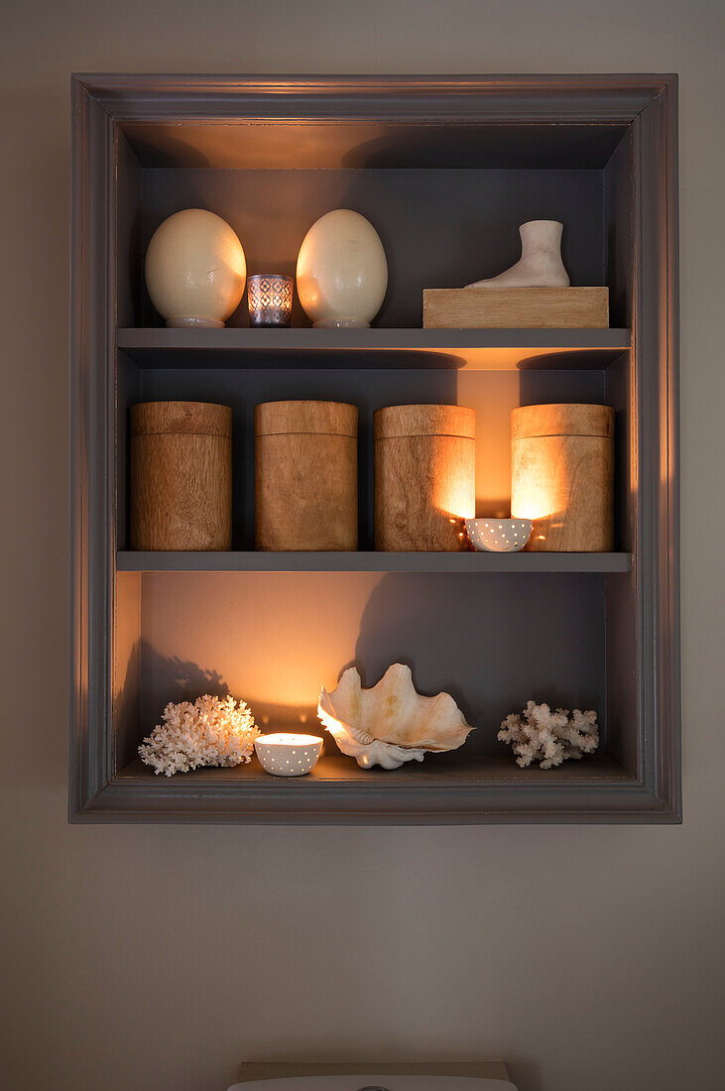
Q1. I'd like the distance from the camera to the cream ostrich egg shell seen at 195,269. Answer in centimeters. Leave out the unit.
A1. 142.8

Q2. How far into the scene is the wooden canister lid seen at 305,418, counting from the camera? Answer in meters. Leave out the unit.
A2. 1.420

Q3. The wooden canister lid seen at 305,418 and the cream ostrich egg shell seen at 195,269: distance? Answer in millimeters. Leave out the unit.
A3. 238

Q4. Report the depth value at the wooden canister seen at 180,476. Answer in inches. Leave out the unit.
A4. 55.8

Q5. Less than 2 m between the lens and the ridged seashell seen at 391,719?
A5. Yes.

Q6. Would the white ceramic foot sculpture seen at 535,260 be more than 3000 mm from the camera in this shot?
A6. No.

